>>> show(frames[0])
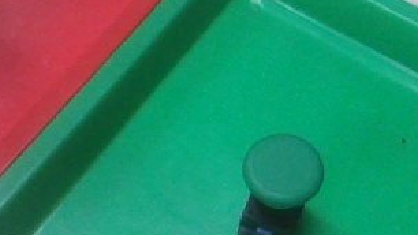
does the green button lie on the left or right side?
right
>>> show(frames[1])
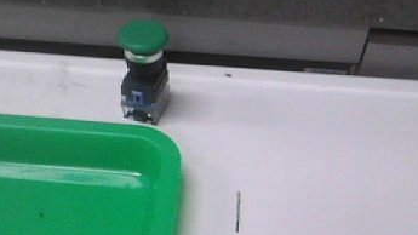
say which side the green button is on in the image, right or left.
left
